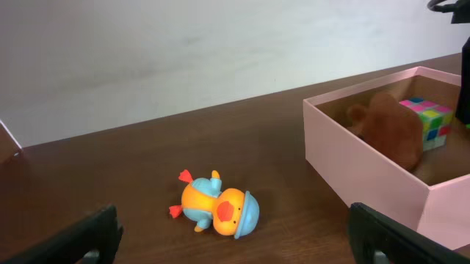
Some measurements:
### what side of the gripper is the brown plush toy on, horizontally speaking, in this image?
Right

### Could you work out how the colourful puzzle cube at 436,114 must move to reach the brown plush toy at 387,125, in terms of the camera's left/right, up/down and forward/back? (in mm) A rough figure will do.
Left 82 mm, down 14 mm, back 27 mm

